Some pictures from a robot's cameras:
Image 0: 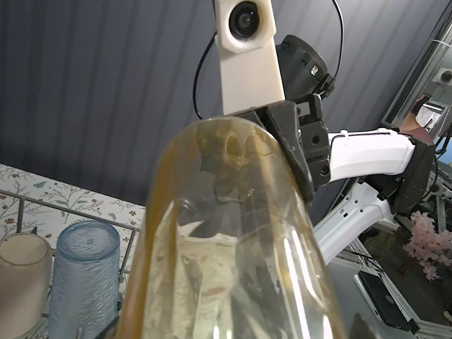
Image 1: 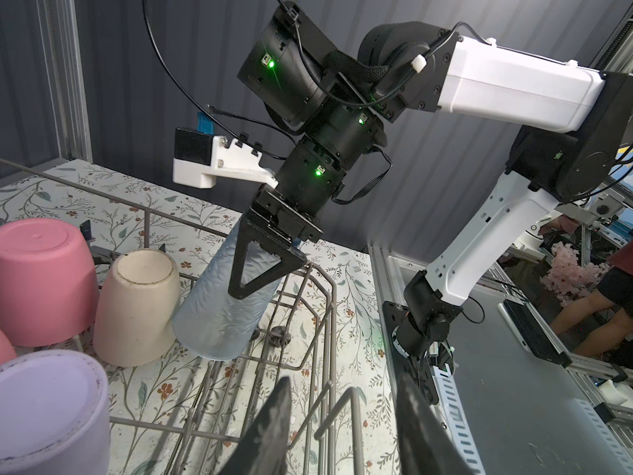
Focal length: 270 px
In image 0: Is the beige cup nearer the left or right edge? Left
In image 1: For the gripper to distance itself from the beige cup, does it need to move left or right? Right
